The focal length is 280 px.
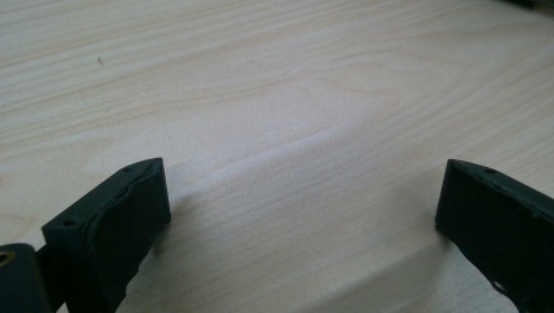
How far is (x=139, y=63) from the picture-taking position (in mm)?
130

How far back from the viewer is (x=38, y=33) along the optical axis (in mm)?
140

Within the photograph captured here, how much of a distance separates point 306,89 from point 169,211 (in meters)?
0.073

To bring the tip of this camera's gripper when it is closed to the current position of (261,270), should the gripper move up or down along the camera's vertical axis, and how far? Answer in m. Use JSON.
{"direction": "down", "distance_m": 0.029}

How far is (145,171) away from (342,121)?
0.074 metres

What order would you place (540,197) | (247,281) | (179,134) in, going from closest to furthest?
(540,197) < (247,281) < (179,134)

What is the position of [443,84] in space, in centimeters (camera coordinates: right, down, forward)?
(7.2, -3.2, 12.2)

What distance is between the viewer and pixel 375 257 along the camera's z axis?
0.091m

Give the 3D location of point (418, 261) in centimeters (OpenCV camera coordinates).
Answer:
(4.5, 3.4, 9.0)

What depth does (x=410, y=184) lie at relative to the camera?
10.2cm

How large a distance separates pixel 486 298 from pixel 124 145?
13.4 cm

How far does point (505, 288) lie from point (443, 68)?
0.314 ft

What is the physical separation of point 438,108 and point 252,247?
0.304 feet

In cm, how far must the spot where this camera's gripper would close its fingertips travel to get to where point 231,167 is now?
2.8

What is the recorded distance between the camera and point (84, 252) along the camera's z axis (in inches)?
2.27

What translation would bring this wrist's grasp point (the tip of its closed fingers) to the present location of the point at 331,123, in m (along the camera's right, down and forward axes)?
(0.012, -0.021, 0.000)

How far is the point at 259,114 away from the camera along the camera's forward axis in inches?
4.57

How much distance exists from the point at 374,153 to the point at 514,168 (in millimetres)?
51

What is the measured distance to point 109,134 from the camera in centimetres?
11.3

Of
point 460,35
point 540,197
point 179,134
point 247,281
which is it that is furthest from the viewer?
point 460,35

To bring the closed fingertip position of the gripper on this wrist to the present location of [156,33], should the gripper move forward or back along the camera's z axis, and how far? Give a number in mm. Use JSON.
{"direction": "forward", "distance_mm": 25}

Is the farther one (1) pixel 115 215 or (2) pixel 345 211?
(2) pixel 345 211

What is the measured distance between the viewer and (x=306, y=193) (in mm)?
101

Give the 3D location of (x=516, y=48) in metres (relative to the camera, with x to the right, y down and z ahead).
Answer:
(0.112, -0.050, 0.131)

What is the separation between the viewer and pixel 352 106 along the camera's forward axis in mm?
117

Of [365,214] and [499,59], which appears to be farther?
[499,59]
